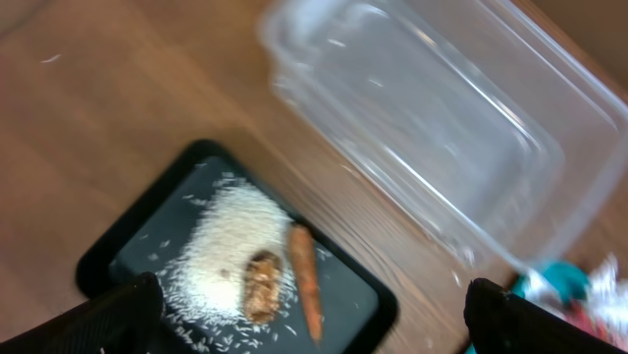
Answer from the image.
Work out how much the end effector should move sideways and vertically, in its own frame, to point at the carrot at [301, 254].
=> It's 14 millimetres left and 139 millimetres down.
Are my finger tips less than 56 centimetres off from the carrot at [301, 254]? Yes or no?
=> yes
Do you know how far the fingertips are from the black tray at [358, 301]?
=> Something like 275 millimetres.
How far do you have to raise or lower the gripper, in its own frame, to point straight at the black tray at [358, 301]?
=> Go 201 millimetres down.
